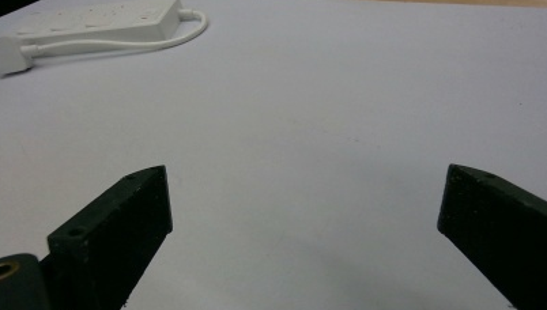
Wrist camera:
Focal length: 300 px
Q: Could you tell me how far apart the point at (524, 112) and the point at (181, 185) really are? Report lengths in inches.
A: 8.9 inches or so.
Q: Which sits in front relative to the camera, the point at (155, 22) or the point at (524, 195)?
A: The point at (524, 195) is in front.
Q: Who's closer to the camera, the point at (524, 112) or the point at (60, 30)?
A: That would be the point at (524, 112).
